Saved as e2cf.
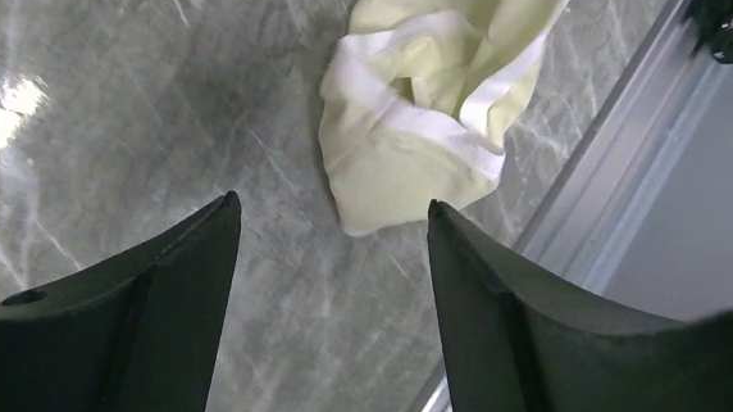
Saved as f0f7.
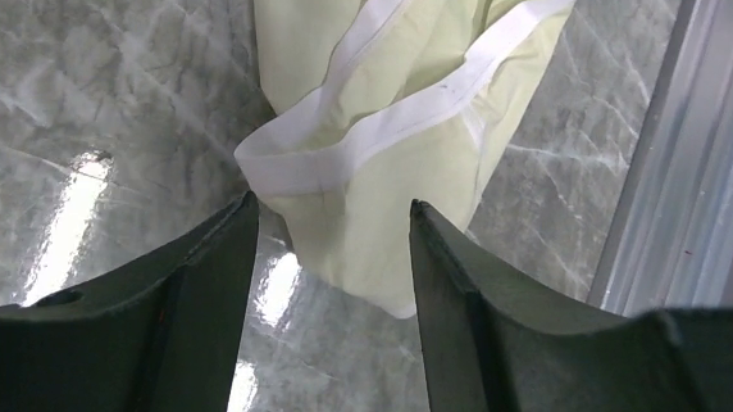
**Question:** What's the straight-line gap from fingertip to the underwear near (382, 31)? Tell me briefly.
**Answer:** 0.092 m.

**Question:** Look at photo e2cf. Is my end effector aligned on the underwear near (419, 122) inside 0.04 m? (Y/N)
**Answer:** N.

